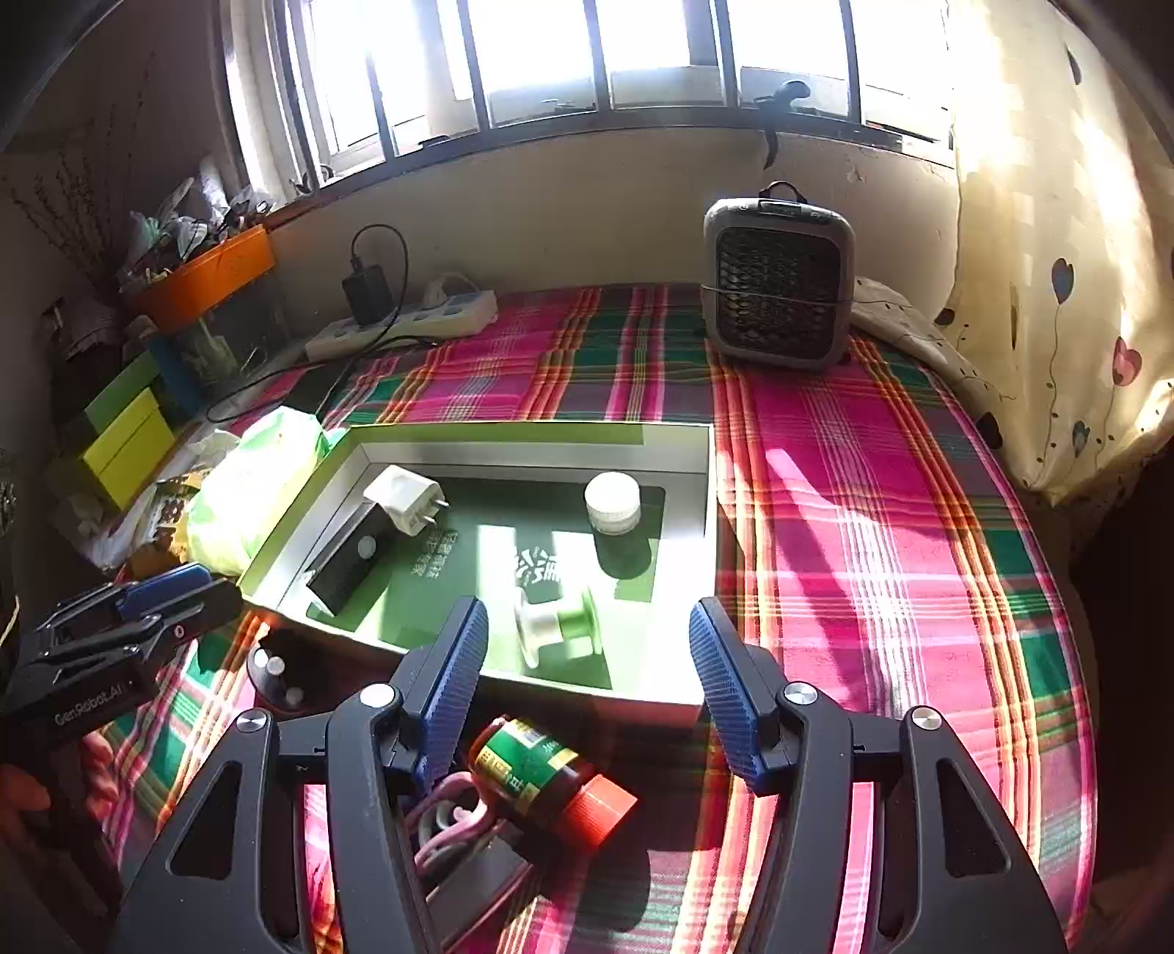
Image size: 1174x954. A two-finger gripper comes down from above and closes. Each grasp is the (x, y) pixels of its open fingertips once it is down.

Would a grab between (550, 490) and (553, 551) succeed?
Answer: No

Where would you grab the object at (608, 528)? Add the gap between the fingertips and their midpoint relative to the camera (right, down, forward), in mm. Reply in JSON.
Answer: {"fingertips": [[569, 519], [660, 508]], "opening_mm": 49, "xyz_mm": [16, 11, 239]}

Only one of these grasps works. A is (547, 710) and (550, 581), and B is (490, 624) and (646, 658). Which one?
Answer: B

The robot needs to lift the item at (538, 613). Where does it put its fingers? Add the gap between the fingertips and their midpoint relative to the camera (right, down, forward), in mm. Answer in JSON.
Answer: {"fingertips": [[484, 639], [649, 637]], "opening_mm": 72, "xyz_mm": [-8, 63, 185]}

